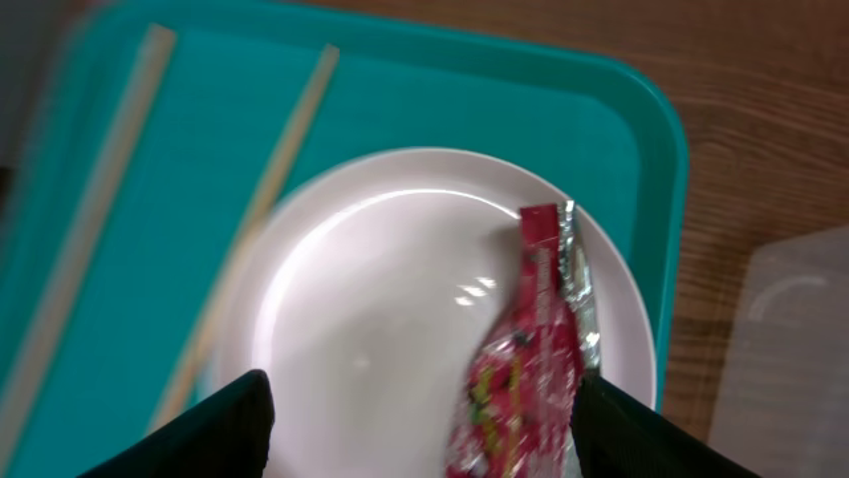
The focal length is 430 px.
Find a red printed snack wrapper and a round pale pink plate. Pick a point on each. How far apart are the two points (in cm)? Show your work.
Red printed snack wrapper: at (523, 352), depth ≈ 17.8 cm
Round pale pink plate: at (358, 306), depth ≈ 20.0 cm
Difference in the image plane ≈ 7.3 cm
Depth difference = 20.0 - 17.8 = 2.2 cm
Total distance = sqrt(difference in the image plane^2 + depth difference^2) = sqrt(7.3^2 + 2.2^2) = 7.6 cm
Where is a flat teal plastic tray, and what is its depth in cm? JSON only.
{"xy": [397, 73], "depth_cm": 22.3}
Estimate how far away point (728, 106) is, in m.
0.22
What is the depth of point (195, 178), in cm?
21.5
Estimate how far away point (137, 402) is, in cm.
20.1
